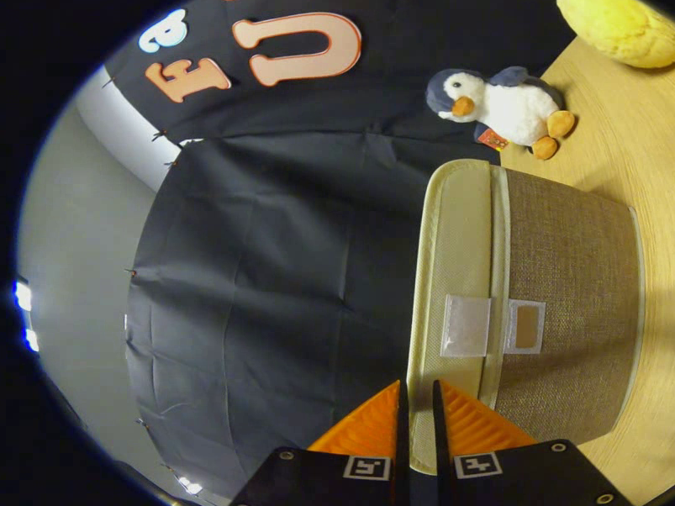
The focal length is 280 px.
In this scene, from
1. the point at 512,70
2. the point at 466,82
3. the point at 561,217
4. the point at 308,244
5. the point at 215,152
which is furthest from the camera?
the point at 215,152

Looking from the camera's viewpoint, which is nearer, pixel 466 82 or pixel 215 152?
pixel 466 82

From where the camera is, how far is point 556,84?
0.272m

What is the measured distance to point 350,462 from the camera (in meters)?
0.061

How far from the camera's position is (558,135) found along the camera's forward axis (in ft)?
0.882

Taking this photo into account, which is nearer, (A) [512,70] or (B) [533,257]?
(B) [533,257]

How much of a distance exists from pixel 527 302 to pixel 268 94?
0.989m

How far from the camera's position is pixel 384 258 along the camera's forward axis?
2.690 ft

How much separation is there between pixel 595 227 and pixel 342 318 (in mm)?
711

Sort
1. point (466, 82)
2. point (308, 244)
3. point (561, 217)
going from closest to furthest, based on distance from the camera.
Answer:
point (561, 217) < point (466, 82) < point (308, 244)

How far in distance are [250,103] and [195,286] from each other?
0.774 metres

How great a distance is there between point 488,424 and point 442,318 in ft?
0.242

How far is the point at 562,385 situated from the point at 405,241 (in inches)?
28.36

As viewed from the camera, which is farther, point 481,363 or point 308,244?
point 308,244

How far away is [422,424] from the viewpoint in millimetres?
123

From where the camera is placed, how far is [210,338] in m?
0.866

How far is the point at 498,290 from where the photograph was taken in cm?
14.1

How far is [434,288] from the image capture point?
0.144 m

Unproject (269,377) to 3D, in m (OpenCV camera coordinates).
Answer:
(-0.241, 0.434, 0.775)

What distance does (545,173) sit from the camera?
0.339m

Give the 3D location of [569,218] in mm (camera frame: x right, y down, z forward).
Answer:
(167, -33, 149)

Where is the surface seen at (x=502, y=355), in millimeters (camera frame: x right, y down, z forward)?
(94, 71, 132)

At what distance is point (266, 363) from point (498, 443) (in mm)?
845
